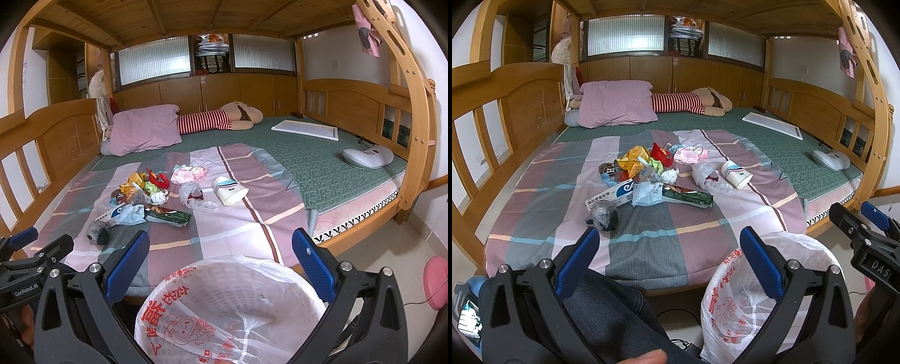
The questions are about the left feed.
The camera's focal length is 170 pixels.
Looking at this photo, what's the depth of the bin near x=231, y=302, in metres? 0.310 metres
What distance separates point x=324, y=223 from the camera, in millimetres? 382 millimetres
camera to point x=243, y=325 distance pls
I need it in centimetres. 31.3 centimetres
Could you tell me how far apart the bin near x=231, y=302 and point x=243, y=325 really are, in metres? 0.098 metres
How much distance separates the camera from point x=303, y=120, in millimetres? 1481 millimetres
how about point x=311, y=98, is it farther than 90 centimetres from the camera Yes
